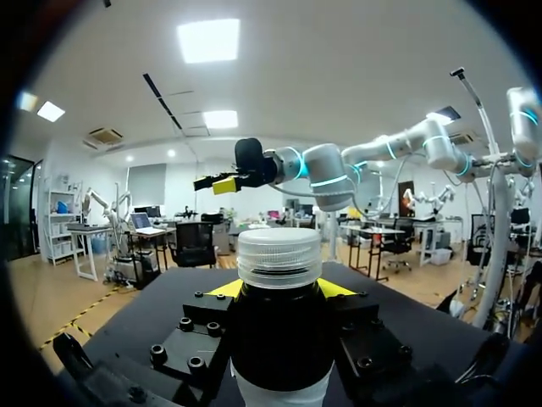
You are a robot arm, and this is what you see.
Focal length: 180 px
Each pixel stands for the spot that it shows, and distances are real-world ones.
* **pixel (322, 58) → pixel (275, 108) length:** 1.01 m
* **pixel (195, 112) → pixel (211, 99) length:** 0.35 m
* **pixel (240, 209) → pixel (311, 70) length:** 2.77 m
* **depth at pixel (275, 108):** 2.09 m
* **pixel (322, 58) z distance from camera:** 1.17 m
